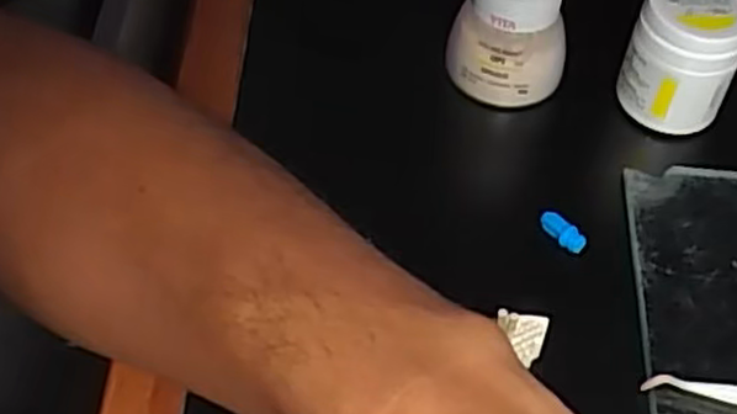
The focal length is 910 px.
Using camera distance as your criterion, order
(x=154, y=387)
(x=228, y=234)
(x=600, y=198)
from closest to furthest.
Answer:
(x=228, y=234)
(x=154, y=387)
(x=600, y=198)

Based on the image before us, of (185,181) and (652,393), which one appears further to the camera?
(652,393)

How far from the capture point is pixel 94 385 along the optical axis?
3.801ft

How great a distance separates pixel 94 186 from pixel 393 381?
0.114m

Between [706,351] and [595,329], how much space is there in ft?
0.284

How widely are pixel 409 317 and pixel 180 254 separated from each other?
2.61 inches

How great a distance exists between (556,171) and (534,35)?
65 millimetres

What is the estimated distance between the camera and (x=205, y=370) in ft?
0.800

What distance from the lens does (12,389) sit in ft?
3.822

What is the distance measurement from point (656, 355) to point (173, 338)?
161 millimetres

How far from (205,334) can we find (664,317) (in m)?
0.164

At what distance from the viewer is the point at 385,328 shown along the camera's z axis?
0.717 ft

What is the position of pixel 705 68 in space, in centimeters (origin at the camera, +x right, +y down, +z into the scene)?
(13.0, -5.4, 33.9)

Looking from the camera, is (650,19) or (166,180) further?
(650,19)

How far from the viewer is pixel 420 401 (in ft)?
0.665

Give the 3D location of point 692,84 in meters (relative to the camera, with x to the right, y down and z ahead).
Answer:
(0.128, -0.049, 0.346)

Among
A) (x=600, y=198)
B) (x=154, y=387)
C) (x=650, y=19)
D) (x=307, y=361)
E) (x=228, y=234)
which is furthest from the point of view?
(x=600, y=198)

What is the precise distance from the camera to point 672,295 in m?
0.317

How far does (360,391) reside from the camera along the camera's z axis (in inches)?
8.12

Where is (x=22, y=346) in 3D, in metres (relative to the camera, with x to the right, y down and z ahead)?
(-0.420, 0.172, 1.177)

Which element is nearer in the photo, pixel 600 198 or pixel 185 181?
pixel 185 181

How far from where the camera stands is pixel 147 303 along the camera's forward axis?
0.256 meters

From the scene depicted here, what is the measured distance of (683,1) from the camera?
1.118ft
